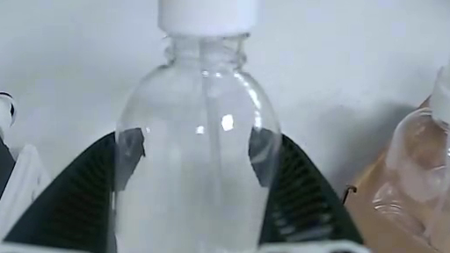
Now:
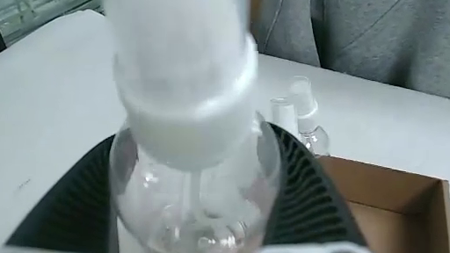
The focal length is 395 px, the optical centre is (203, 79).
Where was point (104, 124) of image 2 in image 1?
[255, 14]
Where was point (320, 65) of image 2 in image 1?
out of view
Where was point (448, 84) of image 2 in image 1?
out of view
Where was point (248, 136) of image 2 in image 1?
moved
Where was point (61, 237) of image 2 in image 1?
on the gripper
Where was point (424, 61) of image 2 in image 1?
out of view
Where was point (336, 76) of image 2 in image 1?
out of view
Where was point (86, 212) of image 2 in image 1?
on the gripper
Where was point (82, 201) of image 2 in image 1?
on the gripper
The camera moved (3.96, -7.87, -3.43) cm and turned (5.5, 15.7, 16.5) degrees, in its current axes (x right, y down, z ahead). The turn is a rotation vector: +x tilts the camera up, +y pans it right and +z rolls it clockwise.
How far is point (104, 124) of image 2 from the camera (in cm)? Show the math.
Same point in image 1: (255, 14)
Lens distortion: small
With the camera's turn undone = (255, 14) rotated by (-5.5, -15.7, -16.5) degrees = (132, 55)
Disparity in y = 55 - 124 = -69 px
Pixels from centre = 55 - 79 = -24 px
Depth = (focal length · move down - pixels from centre · move ahead) / disparity = (395 · (-7.87) - (-24) · (-3.43)) / (-69) = (-3108.65 - 82.32) / (-69) = -3190.97 / (-69) = 46.2 cm
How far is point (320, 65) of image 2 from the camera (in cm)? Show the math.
Same point in image 1: out of view, so can't triangulate
Depth ≈ 53.9 cm
